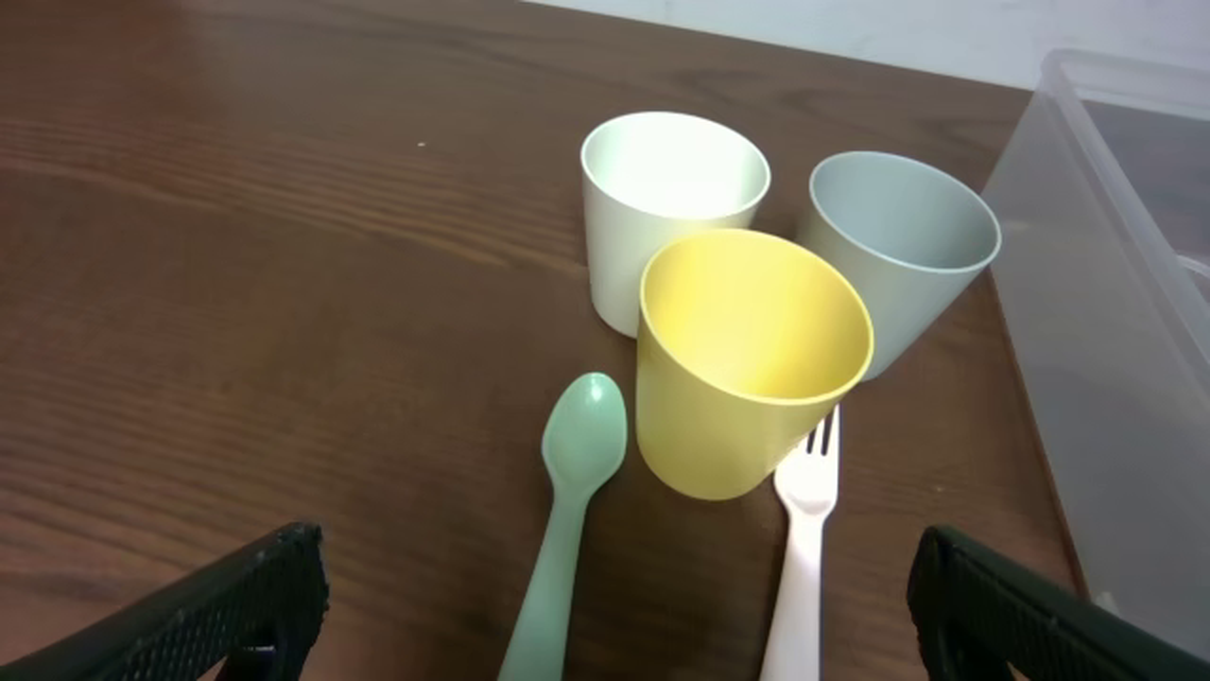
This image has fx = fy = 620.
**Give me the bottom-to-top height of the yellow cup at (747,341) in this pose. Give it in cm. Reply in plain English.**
Its top is 8.3 cm up.

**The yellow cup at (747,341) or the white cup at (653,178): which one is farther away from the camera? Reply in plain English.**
The white cup is farther.

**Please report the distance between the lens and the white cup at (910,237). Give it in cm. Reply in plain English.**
It's 27.9 cm away.

